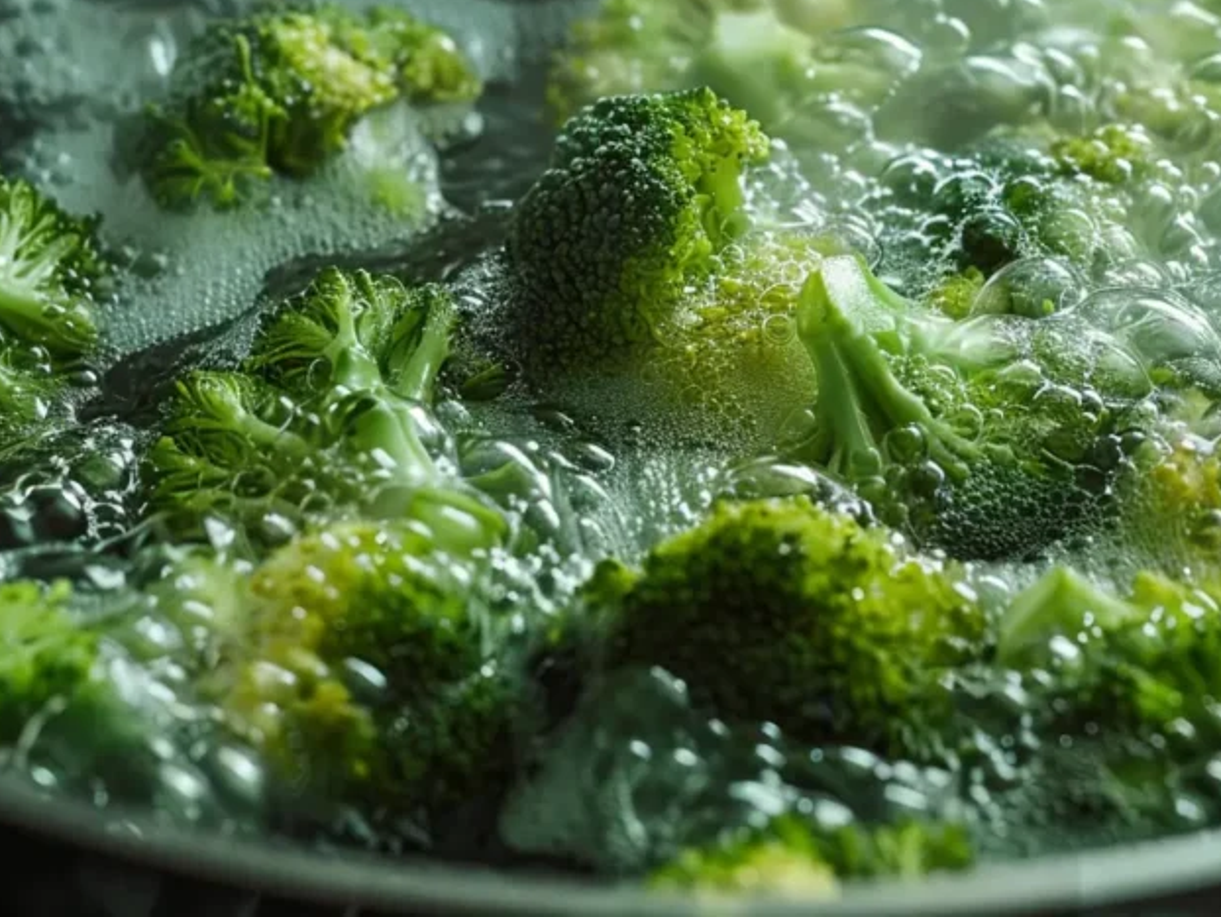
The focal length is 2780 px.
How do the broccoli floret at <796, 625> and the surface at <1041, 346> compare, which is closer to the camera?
The broccoli floret at <796, 625>

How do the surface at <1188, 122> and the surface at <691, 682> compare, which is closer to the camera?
The surface at <691, 682>

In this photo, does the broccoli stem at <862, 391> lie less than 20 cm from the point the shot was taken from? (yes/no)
No

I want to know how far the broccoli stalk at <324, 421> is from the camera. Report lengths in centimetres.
~37.3 cm

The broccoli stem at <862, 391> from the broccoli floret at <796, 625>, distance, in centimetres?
~5.3 cm

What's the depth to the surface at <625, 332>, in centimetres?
~39.3 cm

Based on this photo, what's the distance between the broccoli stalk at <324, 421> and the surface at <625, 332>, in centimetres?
~4.6 cm

